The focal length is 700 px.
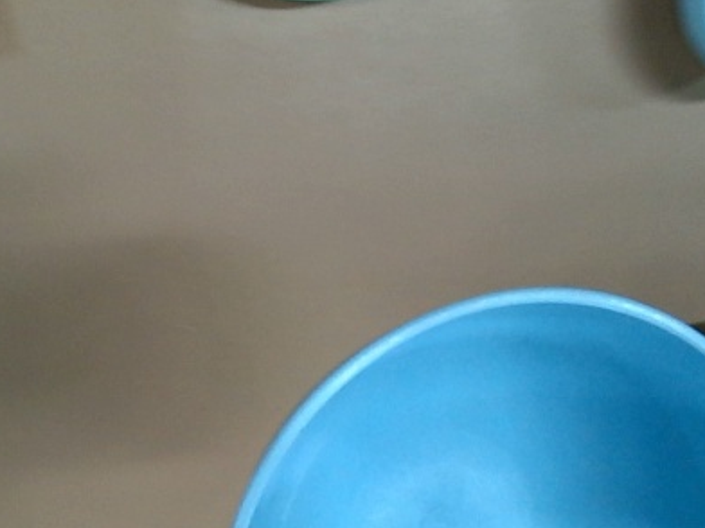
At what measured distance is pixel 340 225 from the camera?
44.7cm

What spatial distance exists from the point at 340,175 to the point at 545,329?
0.282 meters

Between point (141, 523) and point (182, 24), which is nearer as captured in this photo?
point (182, 24)

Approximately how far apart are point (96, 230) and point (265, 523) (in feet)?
0.921

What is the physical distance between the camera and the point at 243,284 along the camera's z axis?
43.7cm

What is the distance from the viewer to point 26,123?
37.7 centimetres

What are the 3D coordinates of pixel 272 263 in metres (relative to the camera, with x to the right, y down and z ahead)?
(-0.051, 0.000, 0.440)

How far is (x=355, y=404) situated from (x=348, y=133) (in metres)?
0.280

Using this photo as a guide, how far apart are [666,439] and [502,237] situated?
314mm

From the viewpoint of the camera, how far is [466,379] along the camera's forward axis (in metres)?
0.184

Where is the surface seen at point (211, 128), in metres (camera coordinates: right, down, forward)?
(-0.083, -0.079, 0.408)

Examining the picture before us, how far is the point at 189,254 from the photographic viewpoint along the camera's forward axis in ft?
1.385

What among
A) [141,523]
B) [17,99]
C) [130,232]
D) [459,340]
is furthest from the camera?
[141,523]

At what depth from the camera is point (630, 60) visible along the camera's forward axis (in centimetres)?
47.8

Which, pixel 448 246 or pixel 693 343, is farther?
pixel 448 246

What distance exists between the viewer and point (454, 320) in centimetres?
17.5

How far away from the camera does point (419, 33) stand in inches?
17.00

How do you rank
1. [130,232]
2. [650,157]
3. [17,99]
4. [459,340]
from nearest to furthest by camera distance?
[459,340] < [17,99] < [130,232] < [650,157]

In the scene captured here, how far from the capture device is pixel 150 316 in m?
0.425

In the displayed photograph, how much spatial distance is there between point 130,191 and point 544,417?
0.294 metres

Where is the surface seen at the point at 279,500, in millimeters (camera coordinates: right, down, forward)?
(-18, 60, 171)

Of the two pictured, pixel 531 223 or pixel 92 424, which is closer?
pixel 92 424

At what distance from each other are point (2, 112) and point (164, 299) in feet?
0.461
